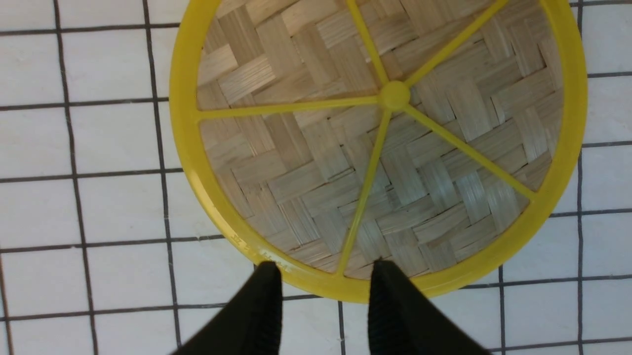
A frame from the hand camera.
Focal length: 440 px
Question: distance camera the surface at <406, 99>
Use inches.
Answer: Around 8.1 in.

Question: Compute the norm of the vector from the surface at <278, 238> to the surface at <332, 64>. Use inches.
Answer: The distance is about 3.6 in.

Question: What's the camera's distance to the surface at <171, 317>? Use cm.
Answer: I'd estimate 25.5 cm.

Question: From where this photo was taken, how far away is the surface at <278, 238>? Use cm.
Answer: Its depth is about 23.1 cm.

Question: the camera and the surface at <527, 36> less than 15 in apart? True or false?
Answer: True.

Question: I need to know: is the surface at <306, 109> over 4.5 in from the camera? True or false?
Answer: True.

